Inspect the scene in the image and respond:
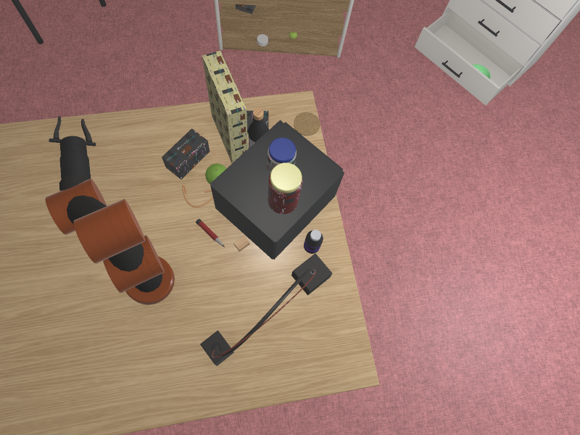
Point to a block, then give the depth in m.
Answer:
[241, 243], 1.381 m

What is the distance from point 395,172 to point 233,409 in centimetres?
138.2

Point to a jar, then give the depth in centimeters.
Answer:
(284,188), 111.8 centimeters

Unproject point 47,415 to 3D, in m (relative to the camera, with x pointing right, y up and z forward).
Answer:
(-0.630, -0.515, 1.197)

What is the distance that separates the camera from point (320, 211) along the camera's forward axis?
1443mm

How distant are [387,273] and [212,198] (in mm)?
944

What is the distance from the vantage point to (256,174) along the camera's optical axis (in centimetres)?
129.4

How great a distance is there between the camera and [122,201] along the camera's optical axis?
3.329 ft

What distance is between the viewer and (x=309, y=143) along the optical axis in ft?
4.437

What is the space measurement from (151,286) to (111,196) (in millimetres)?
354

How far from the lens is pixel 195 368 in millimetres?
1262

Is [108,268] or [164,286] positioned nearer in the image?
[108,268]

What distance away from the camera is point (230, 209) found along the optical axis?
1.308m

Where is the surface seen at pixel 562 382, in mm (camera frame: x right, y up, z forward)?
(1132, -684, 1910)

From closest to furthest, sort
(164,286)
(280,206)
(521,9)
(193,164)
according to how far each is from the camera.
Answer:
1. (280,206)
2. (164,286)
3. (193,164)
4. (521,9)

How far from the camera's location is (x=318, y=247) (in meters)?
1.357

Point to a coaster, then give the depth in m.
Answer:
[307,123], 1.560 m

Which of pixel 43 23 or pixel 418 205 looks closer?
pixel 418 205

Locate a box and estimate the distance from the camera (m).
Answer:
(226, 105), 1.222 m

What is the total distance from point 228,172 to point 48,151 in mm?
627

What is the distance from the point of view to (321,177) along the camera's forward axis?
1.305 metres
